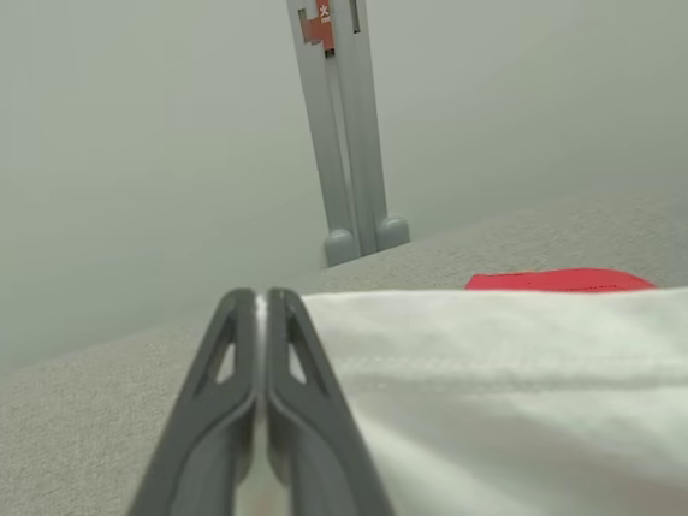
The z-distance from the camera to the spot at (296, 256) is 743 mm.
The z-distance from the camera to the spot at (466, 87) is 716 mm.
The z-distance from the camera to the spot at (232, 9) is 591 mm.
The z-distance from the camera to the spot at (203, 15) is 583 mm.
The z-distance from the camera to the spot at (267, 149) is 669 mm.
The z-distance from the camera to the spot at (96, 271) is 654 mm.
